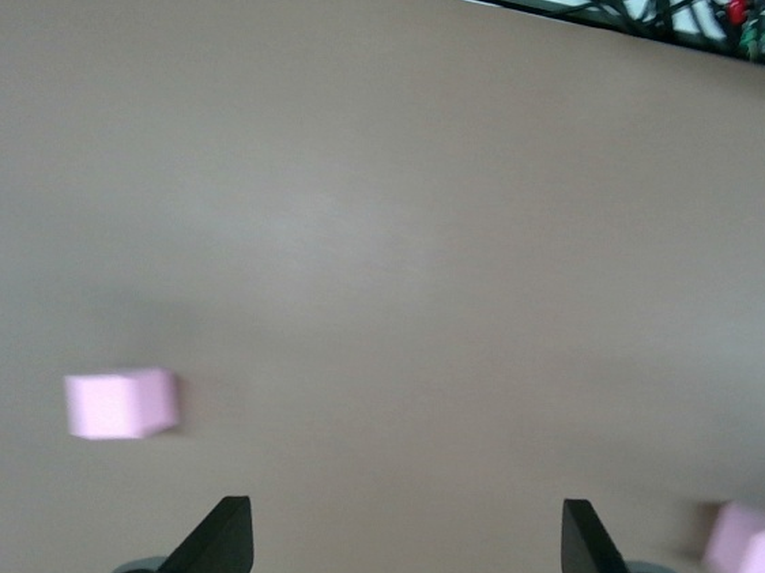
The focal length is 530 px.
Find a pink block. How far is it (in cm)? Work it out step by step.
Pixel: (128, 404)
Endpoints: (118, 372), (125, 437)
Size in pixels = sqrt((125 - 118)**2 + (437 - 372)**2) = 65 px
True size ~ 6.4 cm
Distance from the camera = focal length * true size / size in pixels = 530 * 6.4 / 65 = 52.2 cm
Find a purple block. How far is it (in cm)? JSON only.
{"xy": [739, 521], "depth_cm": 48.8}
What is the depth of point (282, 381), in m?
0.554
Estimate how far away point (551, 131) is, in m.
0.506
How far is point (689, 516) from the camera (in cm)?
51.3
